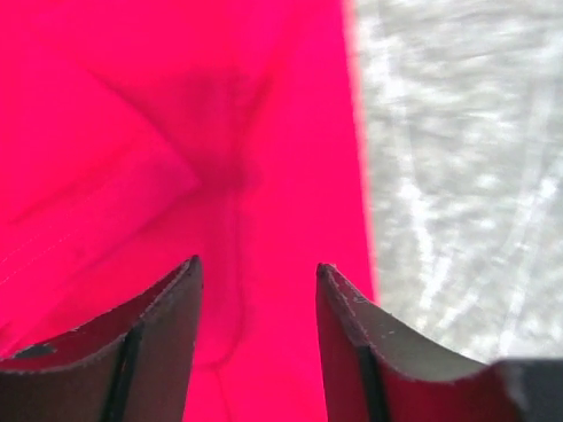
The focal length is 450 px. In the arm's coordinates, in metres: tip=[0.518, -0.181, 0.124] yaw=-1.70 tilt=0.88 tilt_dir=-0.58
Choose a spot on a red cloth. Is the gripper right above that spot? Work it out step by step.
Red cloth: pixel (120, 120)
Going straight down, the gripper lands at: (181, 232)
Gap right in the image ~ -0.029 m
Gap up in the image ~ 0.056 m
Image right, in the arm's axes = (cos(yaw), sin(yaw)) = (cos(-1.70), sin(-1.70)) = (-0.129, -0.992)
Image up, in the arm's axes = (-sin(yaw), cos(yaw)) = (0.992, -0.129)
Move = gap right * image right + gap up * image up = -0.029 * (-0.129, -0.992) + 0.056 * (0.992, -0.129) = (0.059, 0.022) m
New position = tip + move = (0.518, -0.181) + (0.059, 0.022) = (0.577, -0.159) m
Length of the move = sqrt(0.059**2 + 0.022**2) = 0.063 m
Lined up (within 0.02 m)? 0.063 >= 0.02, so no
